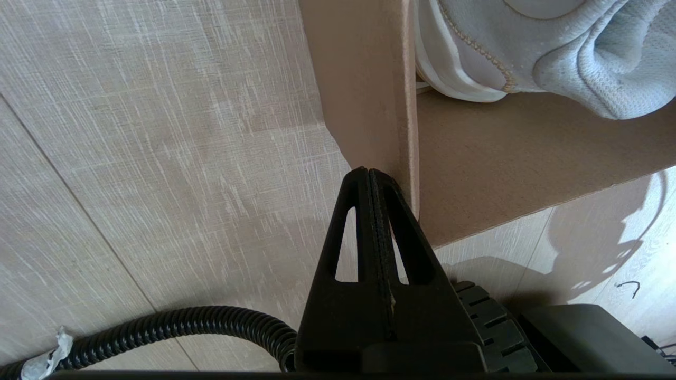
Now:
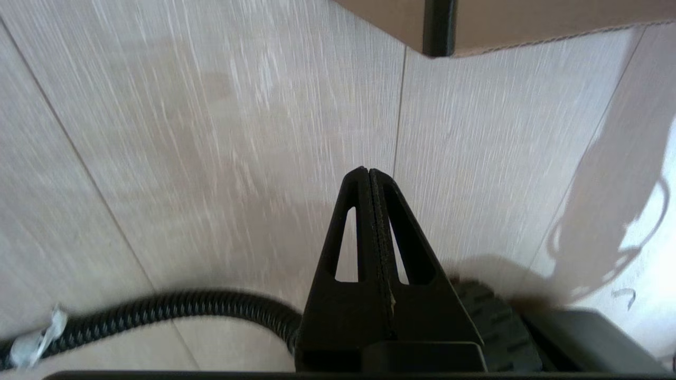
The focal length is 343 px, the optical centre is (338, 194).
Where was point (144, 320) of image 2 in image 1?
[146, 339]
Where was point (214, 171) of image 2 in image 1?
[204, 196]
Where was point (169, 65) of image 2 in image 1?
[151, 101]
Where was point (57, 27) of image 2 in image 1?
[38, 75]
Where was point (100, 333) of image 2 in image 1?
[104, 354]
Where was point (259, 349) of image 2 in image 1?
[261, 357]
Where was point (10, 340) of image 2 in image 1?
[20, 363]
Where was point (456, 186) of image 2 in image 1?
hidden
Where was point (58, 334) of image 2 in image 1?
[64, 356]
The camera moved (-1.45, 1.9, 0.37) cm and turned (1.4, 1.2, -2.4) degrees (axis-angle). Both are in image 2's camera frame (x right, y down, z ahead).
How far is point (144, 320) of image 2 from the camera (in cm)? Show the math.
Same point in image 1: (146, 339)
Lens distortion: small
Corrected for the turn = (146, 339) rotated by (-1.4, -1.2, 2.4) degrees = (128, 342)
Shift in y = 342 − 320 = 22 px
Pixels from centre = 342 − 194 = 148 px
Depth = (focal length × move down − pixels from centre × move ahead) / shift = (343 × 1.9 − 148 × 0.37) / 22 = (651.7 − 54.76) / 22 = 596.94 / 22 = 27.1 cm
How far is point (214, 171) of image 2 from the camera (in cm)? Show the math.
Same point in image 1: (204, 196)
Lens distortion: small
Corrected for the turn = (204, 196) rotated by (-1.4, -1.2, 2.4) degrees = (195, 199)
Shift in y = 199 − 171 = 28 px
Pixels from centre = 199 − 194 = 5 px
Depth = (focal length × move down − pixels from centre × move ahead) / shift = (343 × 1.9 − 5 × 0.37) / 28 = (651.7 − 1.85) / 28 = 649.85 / 28 = 23.2 cm
